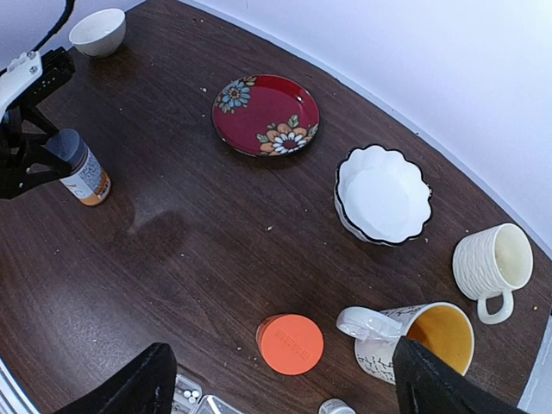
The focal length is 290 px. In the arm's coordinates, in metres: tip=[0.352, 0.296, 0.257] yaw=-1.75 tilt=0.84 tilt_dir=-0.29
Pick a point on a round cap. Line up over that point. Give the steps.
Round cap: at (291, 340)
Where the gripper would land: (264, 343)
Gap right in the image ≈ 0.023 m
Gap up in the image ≈ 0.002 m
Image right, in the arm's axes = (cos(yaw), sin(yaw)) = (cos(-1.75), sin(-1.75)) = (-0.178, -0.984)
Image up, in the arm's axes = (-sin(yaw), cos(yaw)) = (0.984, -0.178)
Move = gap right * image right + gap up * image up = 0.023 * (-0.178, -0.984) + 0.002 * (0.984, -0.178) = (-0.002, -0.023) m
Goal = tip + move = (0.352, 0.296) + (-0.002, -0.023) = (0.350, 0.273) m
Length of the move = sqrt((-0.002)^2 + (-0.023)^2) = 0.023 m
Lined up to begin with (within 0.02 m)? 0.023 >= 0.02, so no
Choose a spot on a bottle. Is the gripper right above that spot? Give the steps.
Bottle: at (89, 183)
Where the gripper would land: (264, 343)
Gap right in the image ≈ -0.212 m
Gap up in the image ≈ 0.163 m
Image right, in the arm's axes = (cos(yaw), sin(yaw)) = (cos(-1.75), sin(-1.75)) = (-0.178, -0.984)
Image up, in the arm's axes = (-sin(yaw), cos(yaw)) = (0.984, -0.178)
Move = gap right * image right + gap up * image up = -0.212 * (-0.178, -0.984) + 0.163 * (0.984, -0.178) = (0.198, 0.180) m
Goal = tip + move = (0.352, 0.296) + (0.198, 0.180) = (0.550, 0.476) m
Length of the move = sqrt(0.198^2 + 0.180^2) = 0.268 m
Lined up (within 0.02 m)? 0.268 >= 0.02, so no
